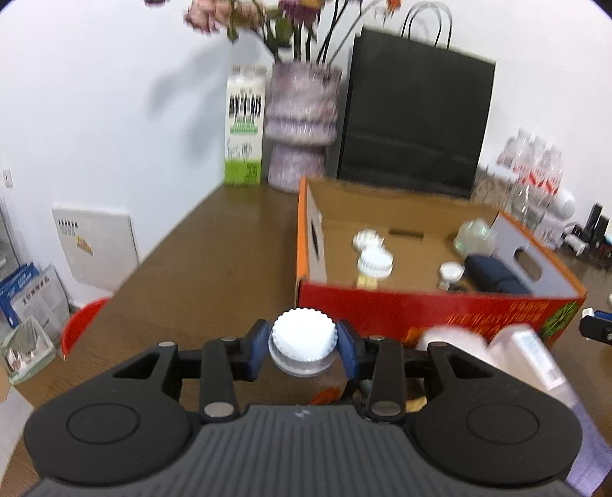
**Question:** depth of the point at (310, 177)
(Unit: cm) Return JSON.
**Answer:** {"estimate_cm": 38}

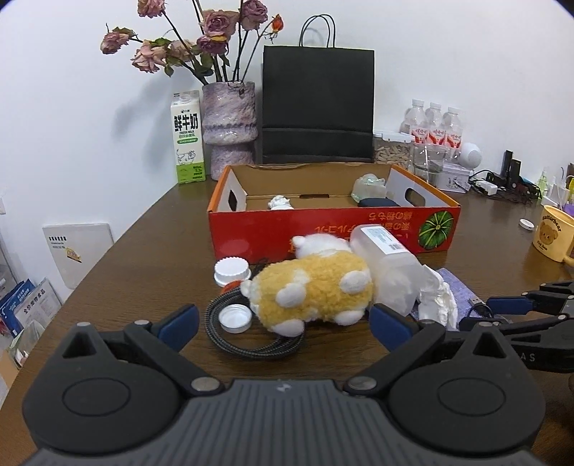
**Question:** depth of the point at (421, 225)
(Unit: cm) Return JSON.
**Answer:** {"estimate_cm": 31}

